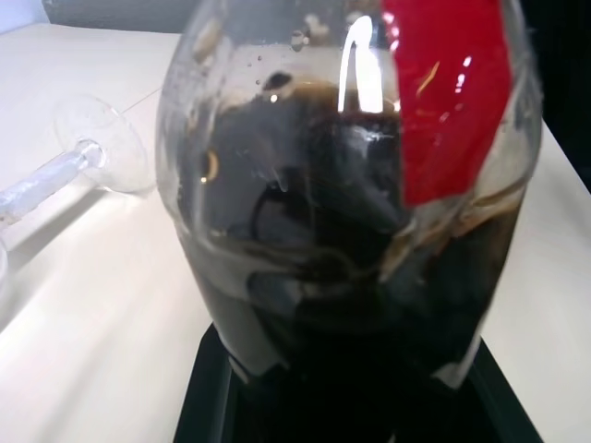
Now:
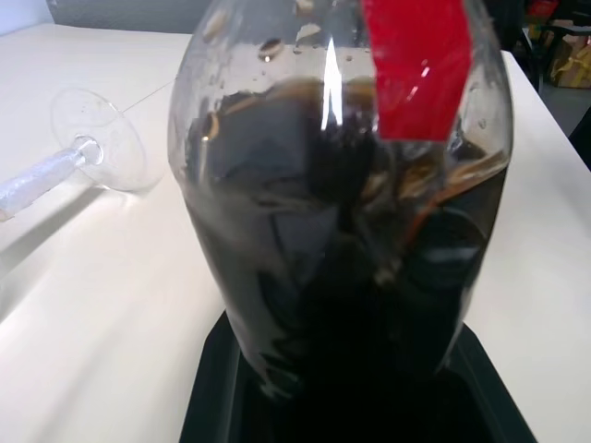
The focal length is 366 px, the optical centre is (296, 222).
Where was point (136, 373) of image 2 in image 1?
[141, 369]
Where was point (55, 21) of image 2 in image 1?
[51, 21]
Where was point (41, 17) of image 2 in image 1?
[36, 17]
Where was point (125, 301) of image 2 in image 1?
[129, 300]
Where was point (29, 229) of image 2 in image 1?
[33, 231]
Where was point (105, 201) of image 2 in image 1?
[107, 203]
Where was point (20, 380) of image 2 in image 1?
[31, 377]
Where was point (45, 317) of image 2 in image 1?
[53, 317]
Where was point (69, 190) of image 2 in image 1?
[73, 192]
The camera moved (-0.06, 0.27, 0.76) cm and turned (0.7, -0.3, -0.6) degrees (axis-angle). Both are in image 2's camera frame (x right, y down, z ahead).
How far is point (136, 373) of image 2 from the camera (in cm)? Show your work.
In image 1: (141, 369)
Lens distortion: small
Without the rotation = (141, 369) rotated by (-0.7, 0.3, 0.6) degrees = (141, 372)
Disparity in x = 141 - 136 = 5 px, too small to triangulate
Depth by eye: about 16.3 cm
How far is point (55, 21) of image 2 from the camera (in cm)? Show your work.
In image 1: (51, 21)
Lens distortion: small
Without the rotation = (51, 21) rotated by (-0.7, 0.3, 0.6) degrees = (57, 25)
Disparity in y = 25 - 21 = 4 px, too small to triangulate
Depth by eye: about 77.0 cm
